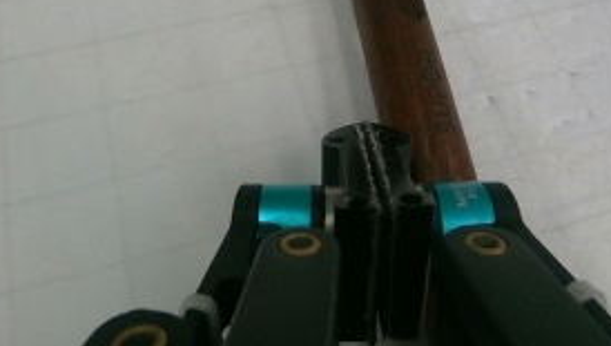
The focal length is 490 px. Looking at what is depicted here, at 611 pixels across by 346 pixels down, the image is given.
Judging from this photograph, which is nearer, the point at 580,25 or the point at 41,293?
the point at 41,293

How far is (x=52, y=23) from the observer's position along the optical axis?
0.417 feet

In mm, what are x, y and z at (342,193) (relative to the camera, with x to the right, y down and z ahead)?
(6, 3, 78)

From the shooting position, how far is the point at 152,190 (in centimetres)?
11.0

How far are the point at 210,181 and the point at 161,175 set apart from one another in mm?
11

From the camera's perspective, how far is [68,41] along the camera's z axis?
0.125 m

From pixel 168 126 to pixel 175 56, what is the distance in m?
0.020

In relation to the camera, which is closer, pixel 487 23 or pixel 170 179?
pixel 170 179

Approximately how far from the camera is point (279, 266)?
64mm

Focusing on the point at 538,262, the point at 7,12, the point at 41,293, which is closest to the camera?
the point at 538,262

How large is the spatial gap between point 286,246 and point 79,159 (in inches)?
2.67

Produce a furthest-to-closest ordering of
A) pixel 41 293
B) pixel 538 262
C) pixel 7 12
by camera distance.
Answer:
1. pixel 7 12
2. pixel 41 293
3. pixel 538 262

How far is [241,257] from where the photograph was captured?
73mm

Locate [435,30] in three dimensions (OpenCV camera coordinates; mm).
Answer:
(36, -39, 132)

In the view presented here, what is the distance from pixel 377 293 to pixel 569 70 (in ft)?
0.301

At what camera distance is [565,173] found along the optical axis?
0.382 feet

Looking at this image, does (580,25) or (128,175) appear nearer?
(128,175)

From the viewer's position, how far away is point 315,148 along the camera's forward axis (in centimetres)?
11.6

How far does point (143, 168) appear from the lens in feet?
0.368

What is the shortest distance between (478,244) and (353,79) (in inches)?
2.62

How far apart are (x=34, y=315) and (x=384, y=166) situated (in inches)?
3.00

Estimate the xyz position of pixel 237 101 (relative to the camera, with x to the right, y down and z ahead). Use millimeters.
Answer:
(-17, -18, 120)

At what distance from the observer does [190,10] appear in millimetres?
131
